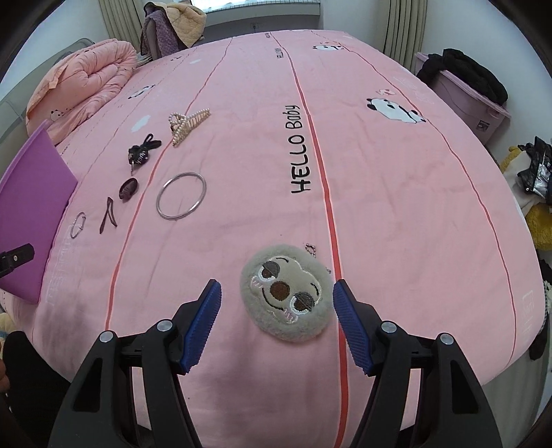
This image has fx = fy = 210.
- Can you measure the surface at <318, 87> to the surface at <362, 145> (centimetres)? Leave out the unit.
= 21.5
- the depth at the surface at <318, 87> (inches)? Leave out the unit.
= 14.3
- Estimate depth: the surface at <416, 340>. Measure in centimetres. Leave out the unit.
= 6.8
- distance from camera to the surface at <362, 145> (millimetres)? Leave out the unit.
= 261
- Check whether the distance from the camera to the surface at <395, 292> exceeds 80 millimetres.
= Yes
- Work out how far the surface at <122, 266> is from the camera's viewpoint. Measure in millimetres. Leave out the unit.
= 203
